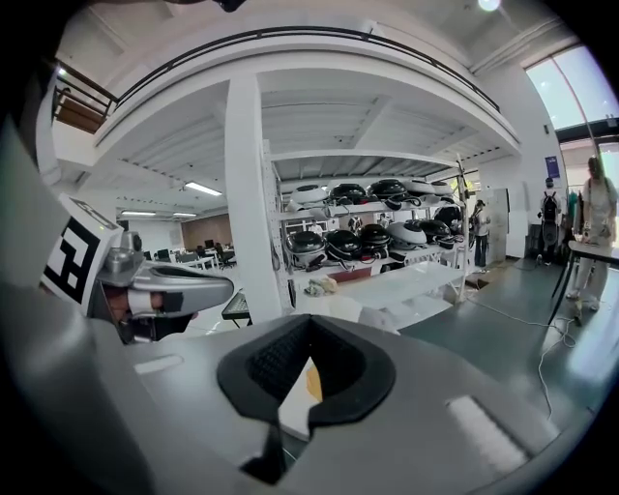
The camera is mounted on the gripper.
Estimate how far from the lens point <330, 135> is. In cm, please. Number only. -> 212.8
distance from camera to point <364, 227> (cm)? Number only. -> 129.9
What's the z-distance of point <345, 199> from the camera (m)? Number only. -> 0.971
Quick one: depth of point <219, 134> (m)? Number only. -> 1.580
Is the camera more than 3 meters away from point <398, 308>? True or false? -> false
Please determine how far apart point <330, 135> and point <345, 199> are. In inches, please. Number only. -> 75.2
